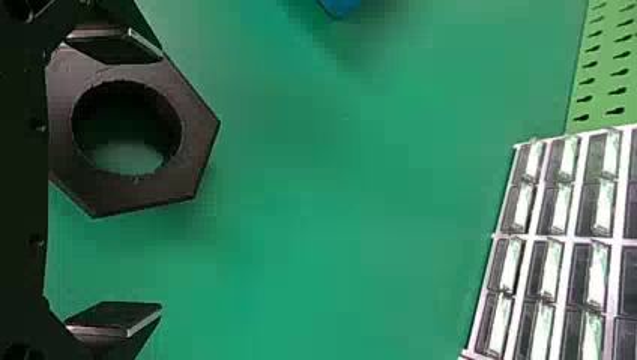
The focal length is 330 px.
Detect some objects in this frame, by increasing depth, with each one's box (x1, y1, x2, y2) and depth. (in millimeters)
black hexagonal nut: [47, 46, 219, 218], 155 mm
small clear rectangular part: [581, 312, 604, 360], 317 mm
small clear rectangular part: [586, 242, 610, 309], 341 mm
small clear rectangular part: [529, 303, 554, 360], 345 mm
small clear rectangular part: [592, 178, 616, 237], 372 mm
small clear rectangular part: [541, 238, 563, 302], 381 mm
small clear rectangular part: [488, 294, 512, 357], 385 mm
small clear rectangular part: [602, 129, 620, 178], 398 mm
small clear rectangular part: [550, 184, 572, 234], 408 mm
small clear rectangular part: [500, 237, 523, 294], 415 mm
small clear rectangular part: [557, 135, 580, 183], 421 mm
small clear rectangular part: [512, 183, 533, 232], 435 mm
small clear rectangular part: [523, 141, 544, 183], 454 mm
green perforated panel: [566, 0, 637, 132], 623 mm

